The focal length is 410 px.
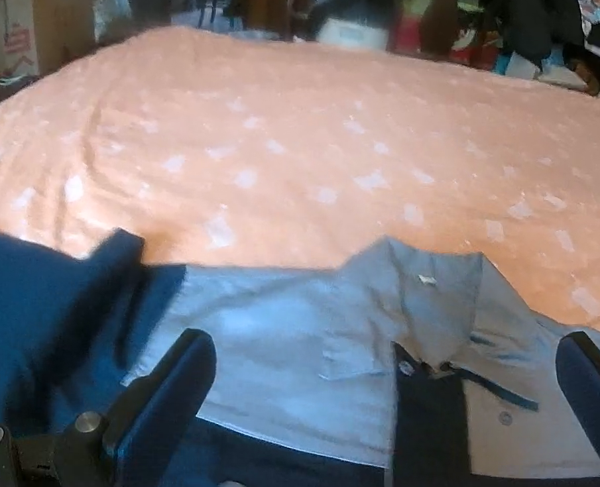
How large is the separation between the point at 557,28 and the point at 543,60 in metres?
0.132

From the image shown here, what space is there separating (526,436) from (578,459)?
0.050 metres

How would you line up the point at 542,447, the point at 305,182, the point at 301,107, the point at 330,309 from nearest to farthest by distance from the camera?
the point at 542,447, the point at 330,309, the point at 305,182, the point at 301,107

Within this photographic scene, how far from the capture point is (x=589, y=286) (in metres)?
0.383

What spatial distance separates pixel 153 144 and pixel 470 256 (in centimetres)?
44.6

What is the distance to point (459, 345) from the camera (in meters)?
0.323

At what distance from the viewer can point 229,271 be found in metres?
0.385

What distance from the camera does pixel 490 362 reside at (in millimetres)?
308

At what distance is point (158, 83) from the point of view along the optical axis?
73.0 centimetres

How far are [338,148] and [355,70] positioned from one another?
1.243ft

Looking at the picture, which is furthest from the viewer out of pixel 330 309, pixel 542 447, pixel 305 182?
pixel 305 182

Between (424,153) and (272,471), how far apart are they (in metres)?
0.493

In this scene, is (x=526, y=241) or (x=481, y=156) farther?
(x=481, y=156)

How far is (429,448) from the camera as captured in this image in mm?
252

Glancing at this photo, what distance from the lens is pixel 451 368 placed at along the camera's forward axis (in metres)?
0.306

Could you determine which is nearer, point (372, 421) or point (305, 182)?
point (372, 421)

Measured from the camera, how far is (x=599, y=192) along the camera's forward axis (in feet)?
1.712

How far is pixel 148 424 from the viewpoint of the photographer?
79 mm

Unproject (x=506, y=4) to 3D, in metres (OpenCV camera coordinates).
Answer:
(0.672, -0.833, 1.102)

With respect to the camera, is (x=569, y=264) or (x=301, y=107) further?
(x=301, y=107)

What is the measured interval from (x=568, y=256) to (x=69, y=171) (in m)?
0.654

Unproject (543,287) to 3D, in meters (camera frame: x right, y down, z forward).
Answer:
(0.261, 0.051, 0.387)

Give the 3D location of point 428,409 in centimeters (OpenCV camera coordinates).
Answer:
(9.1, 12.5, 27.7)
